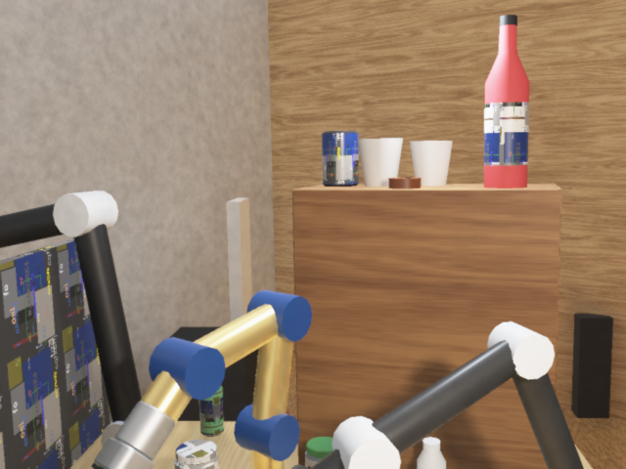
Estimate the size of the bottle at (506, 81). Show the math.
Real size ≈ 30.1 cm
Edges: (506, 15), (506, 188)
Apparent size = 188 - 15 = 173 px
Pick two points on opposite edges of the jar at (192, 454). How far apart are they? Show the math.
Real size ≈ 6.6 cm
Edges: (176, 454), (216, 454)
Apparent size = 216 - 176 = 40 px
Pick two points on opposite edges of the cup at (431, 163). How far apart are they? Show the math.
Real size ≈ 6.7 cm
Edges: (413, 163), (448, 163)
Apparent size = 448 - 413 = 35 px
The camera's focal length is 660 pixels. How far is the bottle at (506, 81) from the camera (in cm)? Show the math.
Distance = focal length * real size / apparent size = 660 * 30.1 / 173 = 114.8 cm
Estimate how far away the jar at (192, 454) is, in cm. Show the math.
Distance = focal length * real size / apparent size = 660 * 6.6 / 40 = 108.9 cm
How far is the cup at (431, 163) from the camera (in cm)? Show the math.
Distance = focal length * real size / apparent size = 660 * 6.7 / 35 = 126.3 cm
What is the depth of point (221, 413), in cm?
150.1
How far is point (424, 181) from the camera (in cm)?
128.3
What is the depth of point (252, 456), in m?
1.059
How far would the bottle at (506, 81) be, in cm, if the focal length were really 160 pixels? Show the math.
Distance = focal length * real size / apparent size = 160 * 30.1 / 173 = 27.8 cm
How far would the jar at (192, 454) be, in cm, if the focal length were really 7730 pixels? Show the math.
Distance = focal length * real size / apparent size = 7730 * 6.6 / 40 = 1275.5 cm
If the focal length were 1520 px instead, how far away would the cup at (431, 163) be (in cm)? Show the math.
Distance = focal length * real size / apparent size = 1520 * 6.7 / 35 = 291.0 cm
